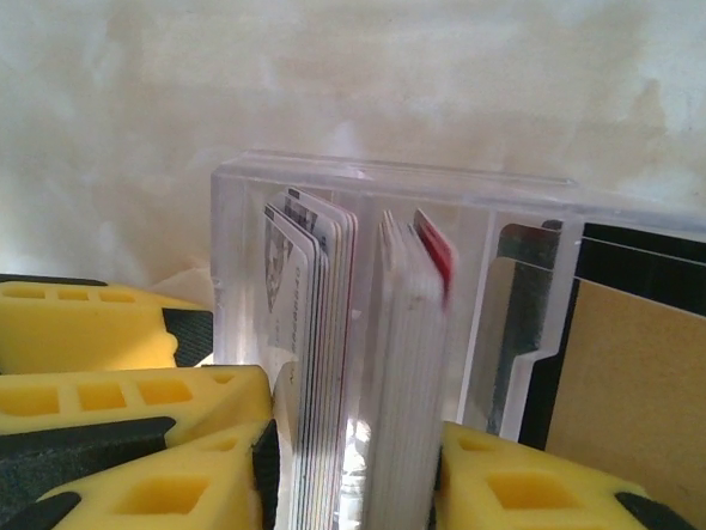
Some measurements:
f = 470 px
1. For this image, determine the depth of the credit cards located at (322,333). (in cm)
About 9.0 cm.
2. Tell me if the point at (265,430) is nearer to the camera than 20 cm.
Yep.
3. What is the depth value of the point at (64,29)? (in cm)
About 14.5 cm.
